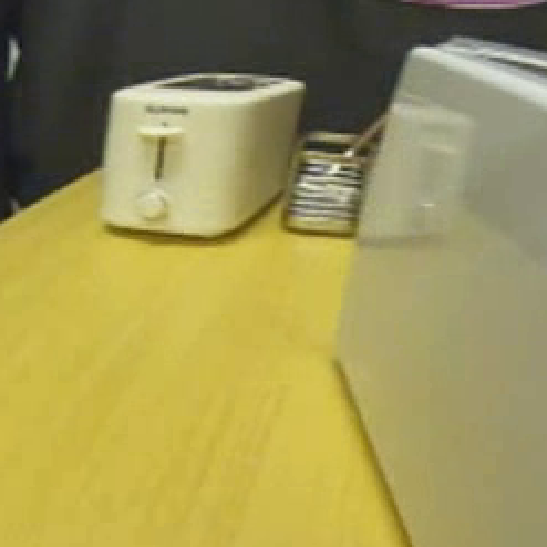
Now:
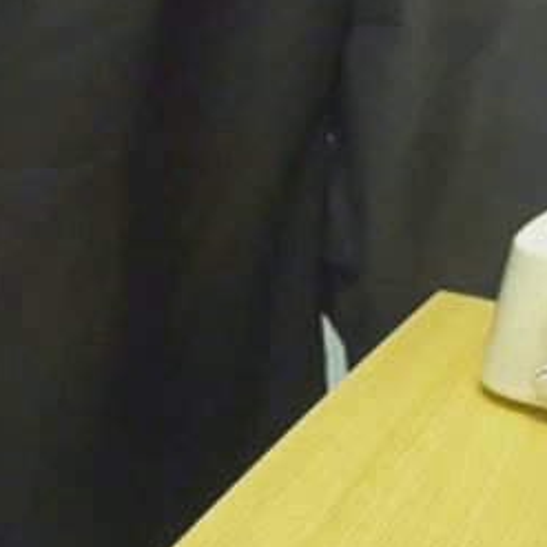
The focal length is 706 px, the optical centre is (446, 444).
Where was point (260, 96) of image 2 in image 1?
out of view
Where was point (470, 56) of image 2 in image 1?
out of view
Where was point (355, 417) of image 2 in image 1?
out of view
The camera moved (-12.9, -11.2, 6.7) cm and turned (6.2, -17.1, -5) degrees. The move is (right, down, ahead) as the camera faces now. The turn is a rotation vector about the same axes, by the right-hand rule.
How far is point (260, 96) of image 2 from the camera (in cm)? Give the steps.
Match in image 1: out of view, so can't triangulate
Estimated depth ≈ 51.6 cm
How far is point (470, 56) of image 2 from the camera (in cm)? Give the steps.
Match in image 1: out of view, so can't triangulate
Estimated depth ≈ 56.7 cm
